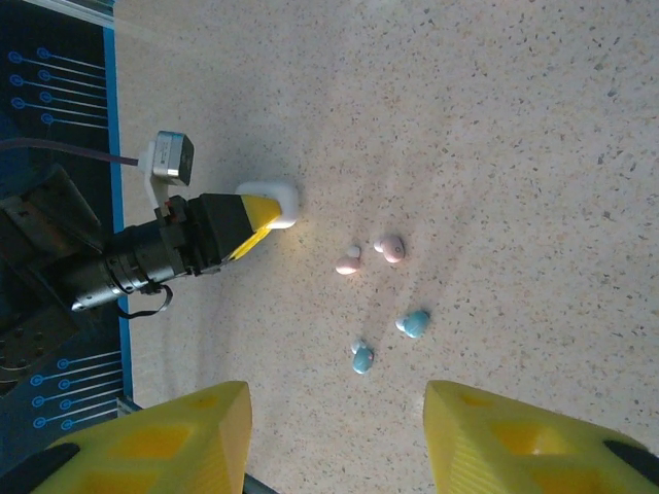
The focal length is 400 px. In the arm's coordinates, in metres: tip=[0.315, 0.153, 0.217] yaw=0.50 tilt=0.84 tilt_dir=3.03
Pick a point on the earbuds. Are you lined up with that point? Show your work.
Earbuds: at (390, 248)
Spot straight below the gripper: (562, 302)
Error right in the image: about -0.116 m
Error up in the image: about 0.033 m
Image right, in the arm's axes = (cos(yaw), sin(yaw)) = (cos(0.50), sin(0.50)) = (0.878, 0.479)
Image up, in the arm's axes = (-sin(yaw), cos(yaw)) = (-0.479, 0.878)
Move = error right * image right + error up * image up = -0.116 * (0.878, 0.479) + 0.033 * (-0.479, 0.878) = (-0.118, -0.027) m
Target = tip + move = (0.315, 0.153) + (-0.118, -0.027) = (0.197, 0.126) m
Distance to move = sqrt((-0.118)^2 + (-0.027)^2) = 0.121 m
Lined up (within 0.02 m)? 0.121 >= 0.02, so no
